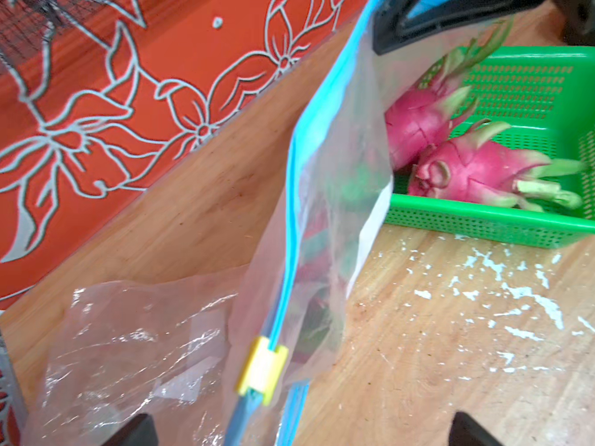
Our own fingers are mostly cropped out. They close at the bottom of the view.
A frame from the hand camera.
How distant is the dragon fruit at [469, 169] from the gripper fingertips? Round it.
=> Approx. 34 cm.
